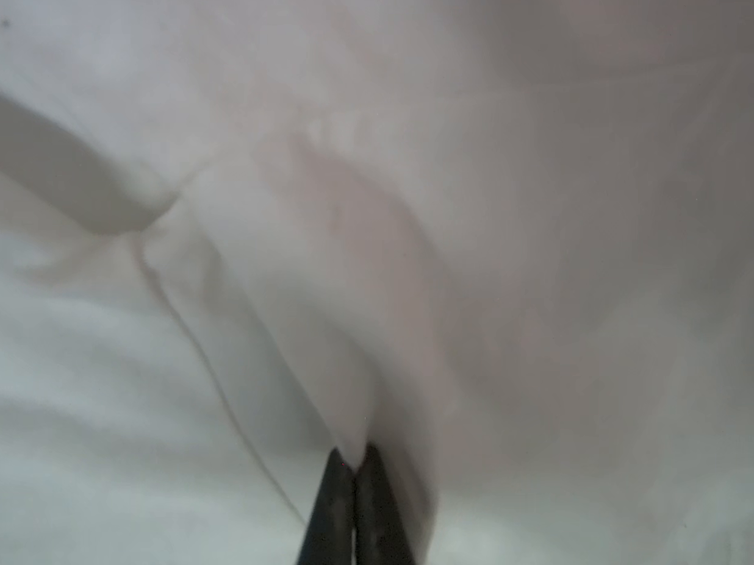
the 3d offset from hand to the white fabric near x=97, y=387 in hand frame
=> 0.051 m left, 0.024 m up and 0.000 m forward
